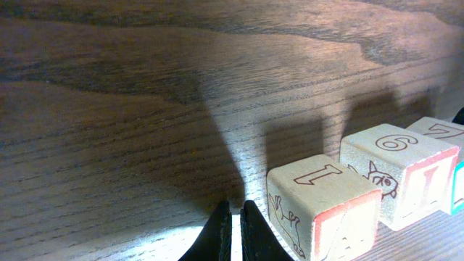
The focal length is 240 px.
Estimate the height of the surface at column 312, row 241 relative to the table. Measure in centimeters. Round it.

Its height is 3 cm.

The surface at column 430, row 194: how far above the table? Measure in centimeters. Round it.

Its height is 3 cm.

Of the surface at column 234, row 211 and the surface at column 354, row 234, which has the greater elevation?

The surface at column 354, row 234 is higher.

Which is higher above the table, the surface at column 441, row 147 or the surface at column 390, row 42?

It's the surface at column 441, row 147.

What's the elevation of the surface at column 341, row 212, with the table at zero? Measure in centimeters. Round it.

Its height is 3 cm.

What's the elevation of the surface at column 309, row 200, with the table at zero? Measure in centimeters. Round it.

Its height is 2 cm.

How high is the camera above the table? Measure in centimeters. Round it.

The camera is at 8 cm.

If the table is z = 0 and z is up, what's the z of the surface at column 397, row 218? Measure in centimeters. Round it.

Its height is 3 cm.

